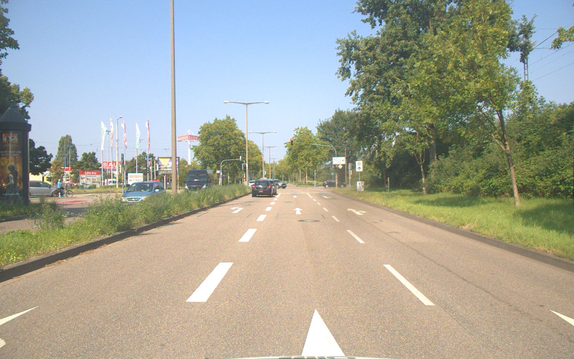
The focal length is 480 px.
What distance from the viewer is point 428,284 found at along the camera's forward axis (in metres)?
7.10

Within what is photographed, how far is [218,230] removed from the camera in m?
14.3

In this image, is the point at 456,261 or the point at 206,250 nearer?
the point at 456,261

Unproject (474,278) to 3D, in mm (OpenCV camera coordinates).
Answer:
(2872, 1527, 7568)

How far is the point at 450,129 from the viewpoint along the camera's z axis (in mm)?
20660

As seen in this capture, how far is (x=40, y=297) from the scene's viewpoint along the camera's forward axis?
6.11 metres

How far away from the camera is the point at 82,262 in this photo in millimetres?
8582

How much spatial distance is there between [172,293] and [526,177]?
70.0ft

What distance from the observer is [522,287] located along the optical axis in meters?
7.04

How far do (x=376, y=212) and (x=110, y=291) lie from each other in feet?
56.8

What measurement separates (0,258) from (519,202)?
1856 centimetres

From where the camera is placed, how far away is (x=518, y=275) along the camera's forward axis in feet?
25.8

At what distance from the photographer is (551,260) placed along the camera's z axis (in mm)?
9063

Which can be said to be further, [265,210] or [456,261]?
[265,210]

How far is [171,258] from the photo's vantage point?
30.2 feet

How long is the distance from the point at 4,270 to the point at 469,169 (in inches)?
1157

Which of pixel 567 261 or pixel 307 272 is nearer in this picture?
pixel 307 272

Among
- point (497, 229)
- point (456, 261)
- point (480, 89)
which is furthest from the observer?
point (480, 89)

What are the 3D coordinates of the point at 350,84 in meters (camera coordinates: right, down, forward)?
(4.90, -7.30, 40.32)

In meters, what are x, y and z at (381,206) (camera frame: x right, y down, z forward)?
(4.90, 1.54, 26.21)

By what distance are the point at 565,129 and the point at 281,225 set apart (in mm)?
15502

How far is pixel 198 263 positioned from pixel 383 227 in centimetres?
871

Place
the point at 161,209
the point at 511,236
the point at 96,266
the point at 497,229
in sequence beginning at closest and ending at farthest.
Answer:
the point at 96,266
the point at 511,236
the point at 497,229
the point at 161,209
